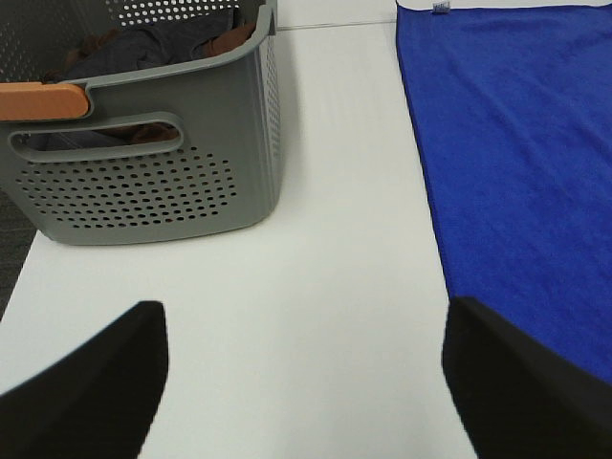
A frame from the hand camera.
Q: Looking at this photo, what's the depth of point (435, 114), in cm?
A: 55.2
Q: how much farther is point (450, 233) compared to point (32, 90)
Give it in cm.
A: 14.7
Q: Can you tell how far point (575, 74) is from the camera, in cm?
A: 58.8
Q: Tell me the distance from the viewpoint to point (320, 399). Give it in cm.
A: 35.1
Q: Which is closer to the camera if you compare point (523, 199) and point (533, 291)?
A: point (533, 291)
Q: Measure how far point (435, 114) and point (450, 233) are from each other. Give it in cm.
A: 17.4
